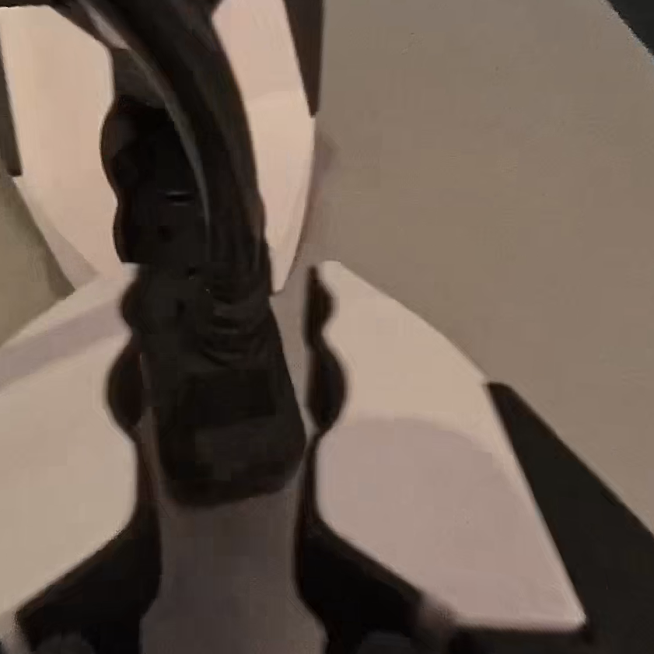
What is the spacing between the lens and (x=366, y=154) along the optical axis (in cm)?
24.8

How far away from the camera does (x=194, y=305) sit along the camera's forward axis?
16.8cm

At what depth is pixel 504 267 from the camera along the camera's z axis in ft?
0.76

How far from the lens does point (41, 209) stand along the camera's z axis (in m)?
0.16

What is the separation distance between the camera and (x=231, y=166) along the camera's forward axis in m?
0.09

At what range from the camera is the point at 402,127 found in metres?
0.26
